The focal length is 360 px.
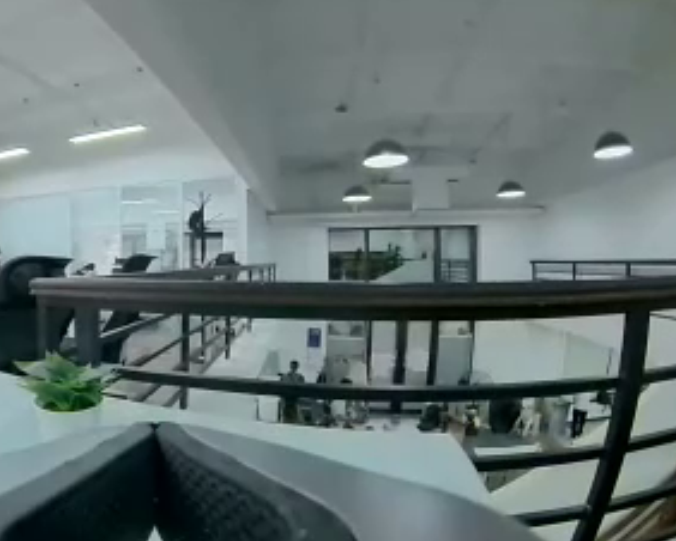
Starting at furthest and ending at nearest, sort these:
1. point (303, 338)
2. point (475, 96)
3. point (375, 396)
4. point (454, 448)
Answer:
1. point (303, 338)
2. point (475, 96)
3. point (375, 396)
4. point (454, 448)

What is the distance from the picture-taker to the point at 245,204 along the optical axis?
16.177 ft

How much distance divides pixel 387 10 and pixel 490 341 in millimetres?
6448

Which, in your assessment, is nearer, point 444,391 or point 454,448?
point 454,448

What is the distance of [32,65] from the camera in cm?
273.6

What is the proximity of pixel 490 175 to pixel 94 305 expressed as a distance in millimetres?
7170

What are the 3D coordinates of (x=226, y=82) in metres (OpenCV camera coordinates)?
(-0.783, -1.516, 2.608)

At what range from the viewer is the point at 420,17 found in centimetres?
345.8

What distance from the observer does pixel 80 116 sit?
4.196m

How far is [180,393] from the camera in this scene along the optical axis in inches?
82.07

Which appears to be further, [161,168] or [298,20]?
[161,168]

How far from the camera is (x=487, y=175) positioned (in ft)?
22.455

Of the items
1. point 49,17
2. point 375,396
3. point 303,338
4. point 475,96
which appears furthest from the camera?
point 303,338

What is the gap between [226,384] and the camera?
797mm

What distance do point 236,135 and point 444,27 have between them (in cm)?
258.0

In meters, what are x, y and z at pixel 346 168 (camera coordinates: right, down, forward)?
(0.206, -1.768, 6.537)

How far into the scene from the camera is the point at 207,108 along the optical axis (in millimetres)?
2258

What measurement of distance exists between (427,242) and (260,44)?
15.079ft

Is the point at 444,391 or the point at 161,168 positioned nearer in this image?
the point at 444,391

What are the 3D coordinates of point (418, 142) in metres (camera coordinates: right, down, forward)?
(1.480, -2.163, 6.531)

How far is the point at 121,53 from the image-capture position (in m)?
3.140

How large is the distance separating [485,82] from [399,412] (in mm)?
5692

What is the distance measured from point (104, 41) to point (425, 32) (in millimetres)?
3462
